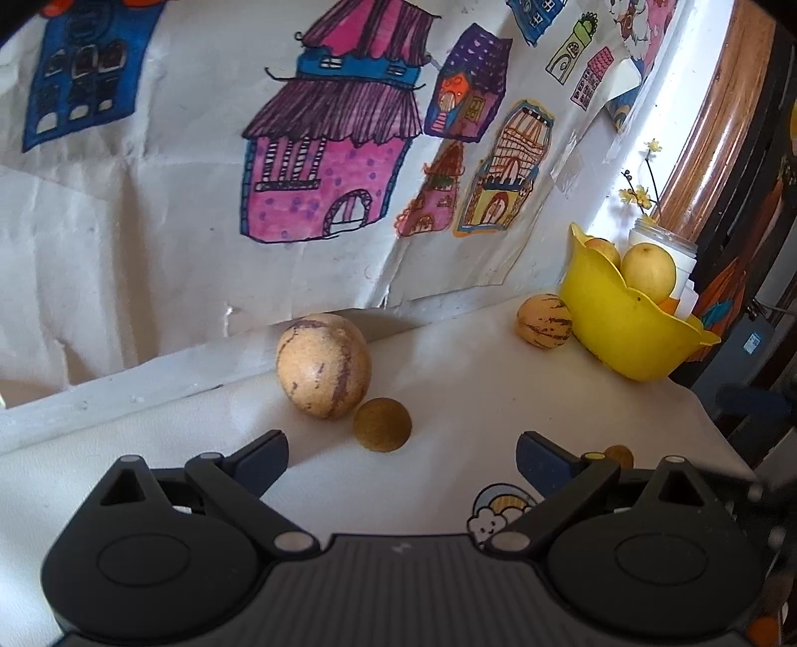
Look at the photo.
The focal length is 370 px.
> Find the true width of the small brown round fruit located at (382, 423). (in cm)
2.8 centimetres
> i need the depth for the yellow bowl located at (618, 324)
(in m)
0.306 metres
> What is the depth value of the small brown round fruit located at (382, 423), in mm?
166 millimetres
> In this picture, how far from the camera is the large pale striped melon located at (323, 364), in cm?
15.8 centimetres
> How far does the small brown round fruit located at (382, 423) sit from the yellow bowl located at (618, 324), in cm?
25.9 centimetres
